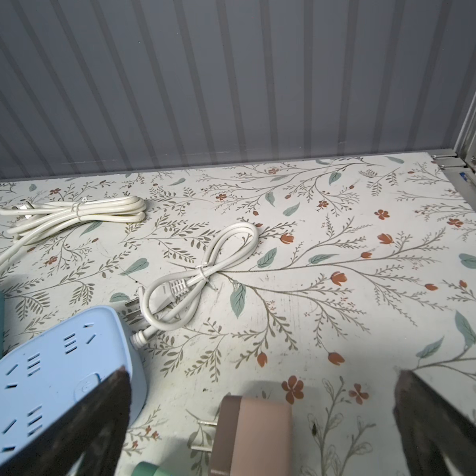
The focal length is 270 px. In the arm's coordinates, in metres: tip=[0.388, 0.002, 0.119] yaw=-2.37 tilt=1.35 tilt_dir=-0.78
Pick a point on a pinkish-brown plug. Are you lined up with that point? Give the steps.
Pinkish-brown plug: at (252, 437)
Spot straight below the gripper: (273, 454)
Error right in the picture ≈ -0.011 m
Error up in the picture ≈ 0.008 m
Picture right, in the arm's axes = (cos(yaw), sin(yaw)) = (cos(-2.37), sin(-2.37)) = (-0.717, -0.697)
Picture up, in the arm's axes = (-sin(yaw), cos(yaw)) = (0.697, -0.717)
Move = error right × picture right + error up × picture up = -0.011 × (-0.717, -0.697) + 0.008 × (0.697, -0.717) = (0.013, 0.002) m
Goal = tip + move = (0.388, 0.002) + (0.013, 0.002) = (0.401, 0.004) m
Length of the move = √(0.013² + 0.002²) = 0.013 m
Lined up (within 0.02 m)? 0.013 < 0.02, so yes
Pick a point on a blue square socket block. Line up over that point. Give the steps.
Blue square socket block: at (56, 379)
Spot straight below the gripper: (273, 454)
Error right in the picture ≈ -0.151 m
Error up in the picture ≈ 0.045 m
Picture right, in the arm's axes = (cos(yaw), sin(yaw)) = (cos(-2.37), sin(-2.37)) = (-0.717, -0.697)
Picture up, in the arm's axes = (-sin(yaw), cos(yaw)) = (0.697, -0.717)
Move = error right × picture right + error up × picture up = -0.151 × (-0.717, -0.697) + 0.045 × (0.697, -0.717) = (0.140, 0.073) m
Goal = tip + move = (0.388, 0.002) + (0.140, 0.073) = (0.528, 0.075) m
Length of the move = √(0.140² + 0.073²) = 0.158 m
Lined up already (within 0.02 m)? 0.158 ≥ 0.02, so no
